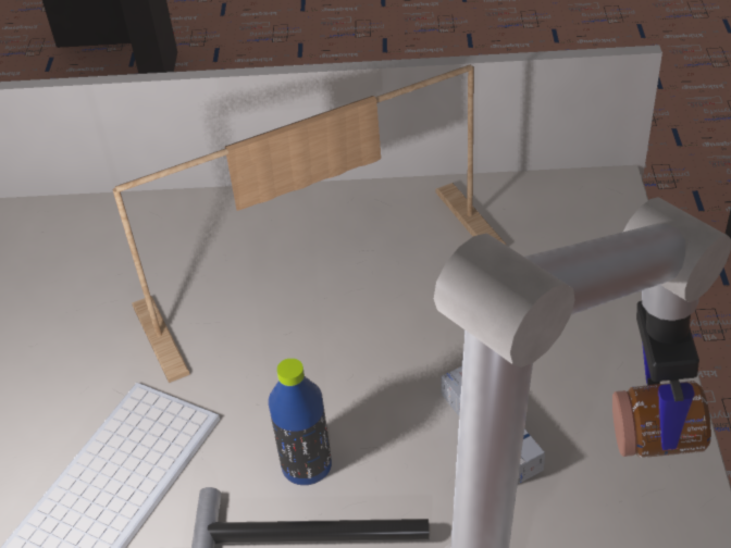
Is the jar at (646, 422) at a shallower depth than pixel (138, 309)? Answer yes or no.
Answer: yes
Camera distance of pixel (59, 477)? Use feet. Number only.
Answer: 4.4
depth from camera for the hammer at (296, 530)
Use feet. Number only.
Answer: 4.1
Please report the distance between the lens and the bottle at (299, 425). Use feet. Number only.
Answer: 4.1
